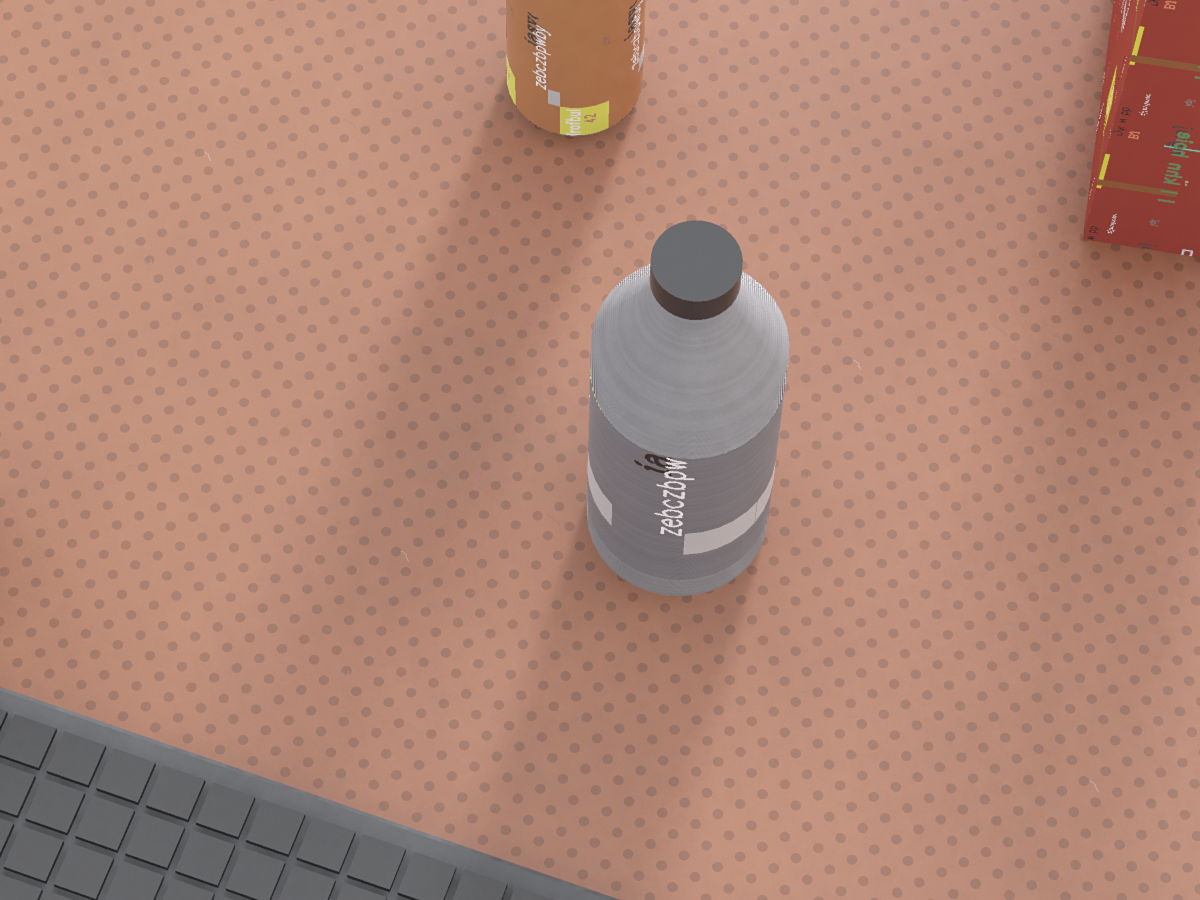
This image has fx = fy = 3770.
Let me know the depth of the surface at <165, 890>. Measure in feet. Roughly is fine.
Approximately 4 feet
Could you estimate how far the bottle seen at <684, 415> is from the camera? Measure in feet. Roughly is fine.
Approximately 4 feet
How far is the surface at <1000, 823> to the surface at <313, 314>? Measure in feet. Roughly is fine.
Approximately 1 foot
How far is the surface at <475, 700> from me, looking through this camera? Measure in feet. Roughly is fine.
Approximately 4 feet
